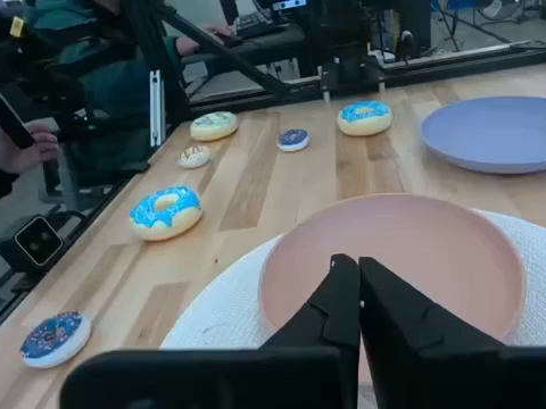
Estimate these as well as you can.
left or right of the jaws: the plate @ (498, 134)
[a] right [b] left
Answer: a
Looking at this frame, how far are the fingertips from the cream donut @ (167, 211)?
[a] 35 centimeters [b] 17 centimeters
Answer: a
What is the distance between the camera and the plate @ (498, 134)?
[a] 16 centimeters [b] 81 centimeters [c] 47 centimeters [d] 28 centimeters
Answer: c
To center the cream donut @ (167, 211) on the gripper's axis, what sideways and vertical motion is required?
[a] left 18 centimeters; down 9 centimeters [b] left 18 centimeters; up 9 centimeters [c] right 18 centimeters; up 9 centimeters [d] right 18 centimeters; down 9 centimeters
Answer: a
